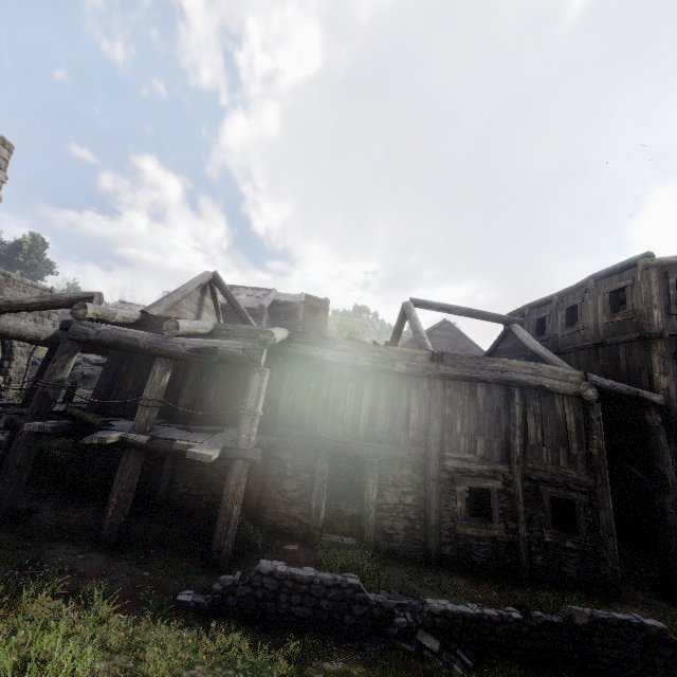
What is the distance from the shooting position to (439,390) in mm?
10016

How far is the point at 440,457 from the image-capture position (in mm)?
9633

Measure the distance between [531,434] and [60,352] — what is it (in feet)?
40.7

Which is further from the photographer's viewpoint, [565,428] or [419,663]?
[565,428]

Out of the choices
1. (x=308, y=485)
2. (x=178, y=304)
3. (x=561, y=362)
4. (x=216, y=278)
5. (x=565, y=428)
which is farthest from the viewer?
(x=216, y=278)

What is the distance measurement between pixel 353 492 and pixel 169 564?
7432 millimetres

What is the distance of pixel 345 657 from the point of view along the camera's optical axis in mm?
5176

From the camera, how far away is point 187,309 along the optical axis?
13930mm

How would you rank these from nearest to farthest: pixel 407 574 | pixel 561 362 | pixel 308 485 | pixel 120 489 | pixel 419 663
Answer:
pixel 419 663, pixel 120 489, pixel 407 574, pixel 308 485, pixel 561 362

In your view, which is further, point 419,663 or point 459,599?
point 459,599

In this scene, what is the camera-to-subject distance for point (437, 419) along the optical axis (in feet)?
32.1

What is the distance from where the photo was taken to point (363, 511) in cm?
936

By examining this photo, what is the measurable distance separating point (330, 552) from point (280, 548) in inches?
48.3

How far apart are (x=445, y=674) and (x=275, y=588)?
290 cm

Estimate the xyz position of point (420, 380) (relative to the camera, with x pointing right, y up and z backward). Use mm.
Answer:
(2471, -1259, -10203)

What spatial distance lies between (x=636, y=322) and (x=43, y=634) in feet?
55.1

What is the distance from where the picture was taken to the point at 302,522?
29.8 feet

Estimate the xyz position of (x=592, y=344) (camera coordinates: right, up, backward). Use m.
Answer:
(10.01, -0.23, -13.32)

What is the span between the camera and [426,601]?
5.90m

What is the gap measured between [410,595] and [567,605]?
9.51 feet

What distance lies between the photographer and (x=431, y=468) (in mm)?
9453

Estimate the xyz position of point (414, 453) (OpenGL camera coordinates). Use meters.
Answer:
(2.15, -3.26, -9.61)
